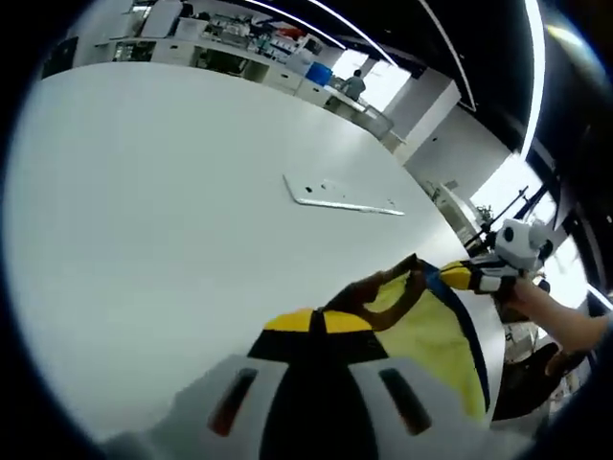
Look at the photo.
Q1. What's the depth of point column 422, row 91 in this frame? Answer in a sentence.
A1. The distance between the lens and point column 422, row 91 is 3.113 metres.

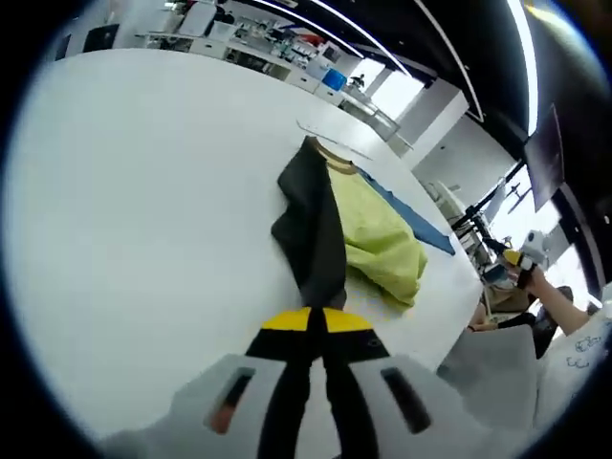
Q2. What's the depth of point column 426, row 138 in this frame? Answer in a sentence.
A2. The distance between the lens and point column 426, row 138 is 3.653 metres.

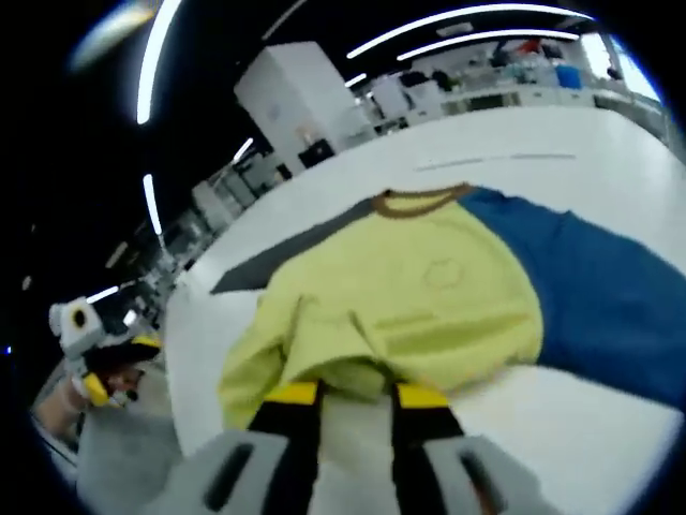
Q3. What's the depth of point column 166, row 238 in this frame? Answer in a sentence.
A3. The distance between the lens and point column 166, row 238 is 4.018 metres.

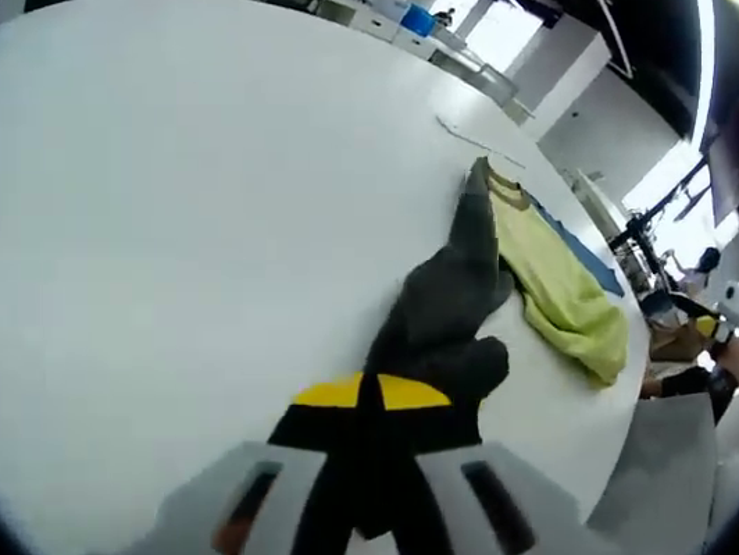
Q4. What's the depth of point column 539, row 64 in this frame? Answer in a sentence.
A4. The distance between the lens and point column 539, row 64 is 2.933 metres.

